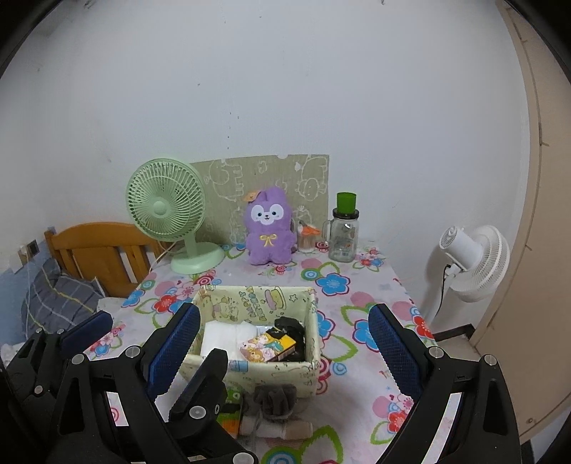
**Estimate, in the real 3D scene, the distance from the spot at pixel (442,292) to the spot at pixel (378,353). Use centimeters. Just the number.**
51.4

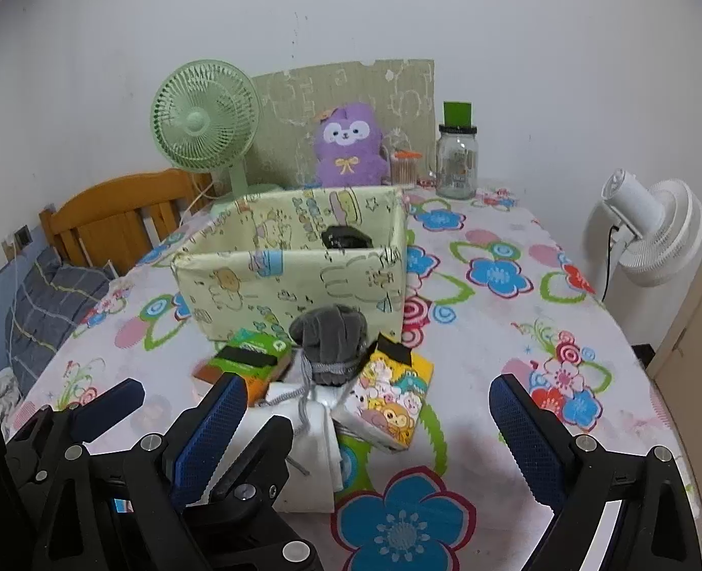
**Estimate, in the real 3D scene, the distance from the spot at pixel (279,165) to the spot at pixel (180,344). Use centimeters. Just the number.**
53.0

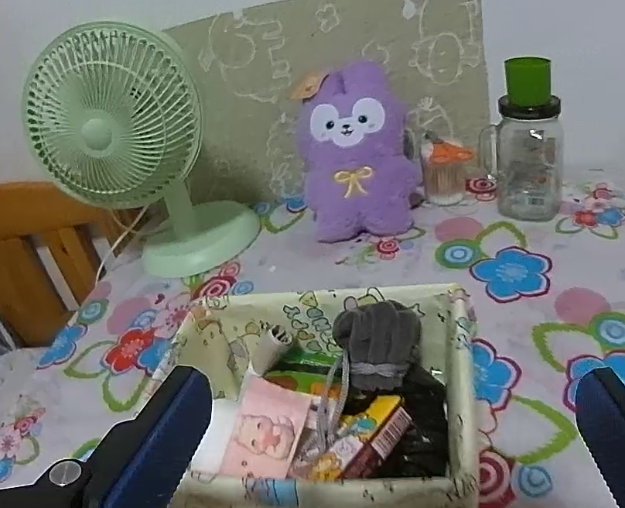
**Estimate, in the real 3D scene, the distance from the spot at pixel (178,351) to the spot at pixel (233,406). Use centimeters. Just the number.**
5.3

